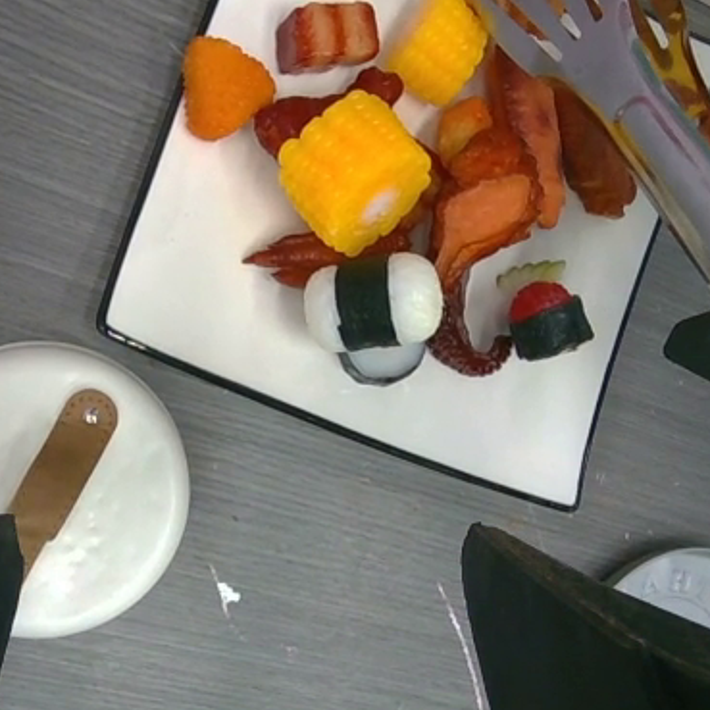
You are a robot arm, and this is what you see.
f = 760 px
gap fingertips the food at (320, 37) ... 20.7 cm.
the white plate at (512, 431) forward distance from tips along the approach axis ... 12.6 cm.
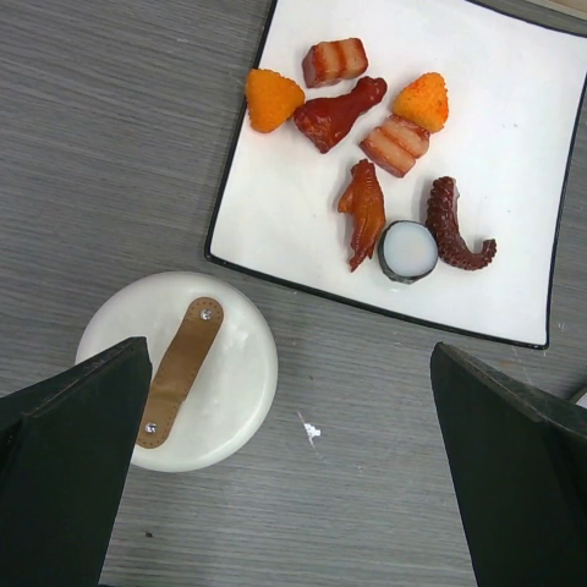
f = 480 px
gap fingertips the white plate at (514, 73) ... 27.3 cm.
